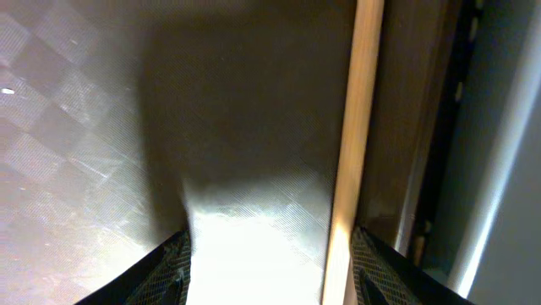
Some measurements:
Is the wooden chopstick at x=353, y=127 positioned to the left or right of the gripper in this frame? Should be right.
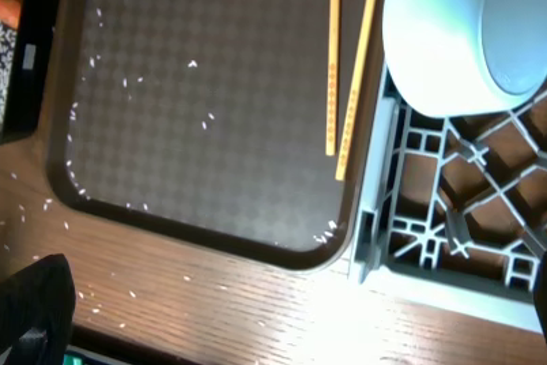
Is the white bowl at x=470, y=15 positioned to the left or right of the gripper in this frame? Should be right.
